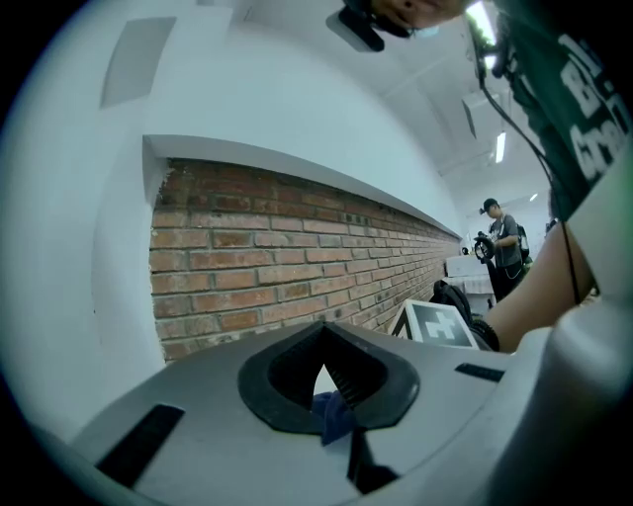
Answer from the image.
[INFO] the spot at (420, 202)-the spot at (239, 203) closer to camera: spot at (239, 203)
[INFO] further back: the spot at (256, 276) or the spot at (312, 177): spot at (312, 177)
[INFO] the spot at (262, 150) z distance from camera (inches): 13.6
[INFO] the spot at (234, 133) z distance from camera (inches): 11.5
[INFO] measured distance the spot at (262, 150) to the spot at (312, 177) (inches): 8.5
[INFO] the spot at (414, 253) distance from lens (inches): 43.0
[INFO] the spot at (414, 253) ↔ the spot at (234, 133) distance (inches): 51.5
